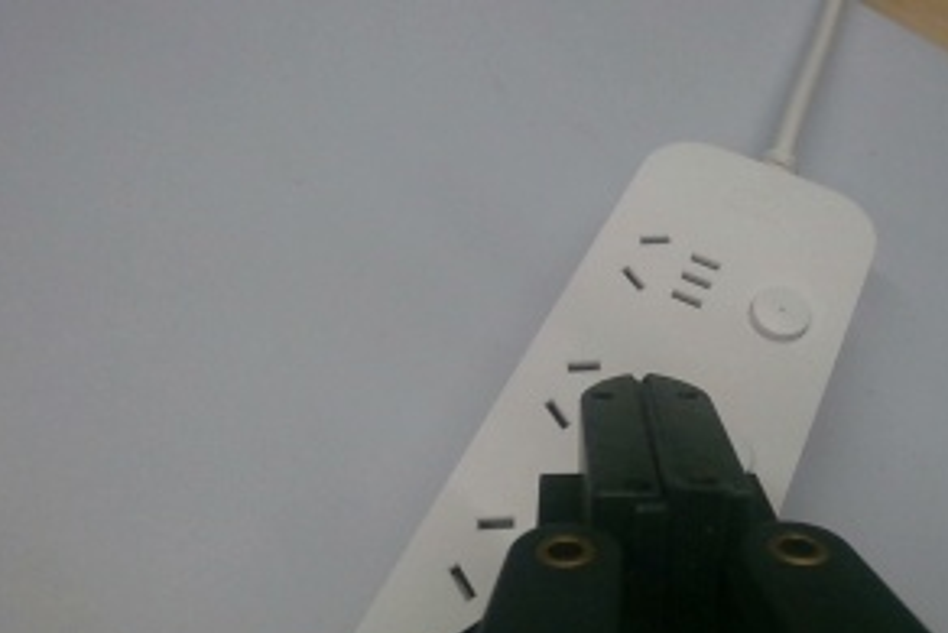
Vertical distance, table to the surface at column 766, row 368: 31 mm.
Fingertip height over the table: 72 mm.
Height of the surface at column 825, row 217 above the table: 32 mm.
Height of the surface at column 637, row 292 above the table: 32 mm.
